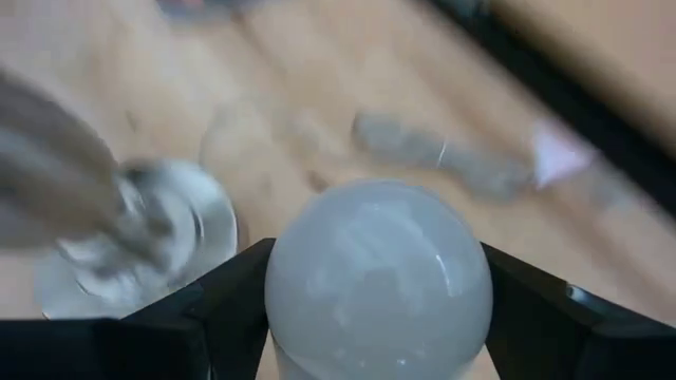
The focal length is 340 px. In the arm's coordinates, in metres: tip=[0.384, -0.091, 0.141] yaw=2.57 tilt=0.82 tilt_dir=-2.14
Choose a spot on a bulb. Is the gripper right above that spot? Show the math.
Bulb: pixel (379, 277)
Going straight down, the gripper lands at: (372, 249)
Offset right in the image ~ -0.002 m
Offset up in the image ~ -0.017 m
Image right, in the arm's axes = (cos(yaw), sin(yaw)) = (cos(2.57), sin(2.57)) = (-0.841, 0.541)
Image up, in the arm's axes = (-sin(yaw), cos(yaw)) = (-0.541, -0.841)
Move = offset right * image right + offset up * image up = -0.002 * (-0.841, 0.541) + (-0.017) * (-0.541, -0.841) = (0.011, 0.013) m
Goal = tip + move = (0.384, -0.091) + (0.011, 0.013) = (0.395, -0.078) m
Length of the move = sqrt(0.011**2 + 0.013**2) = 0.017 m
Lined up (within 0.02 m)? 0.017 < 0.02, so yes
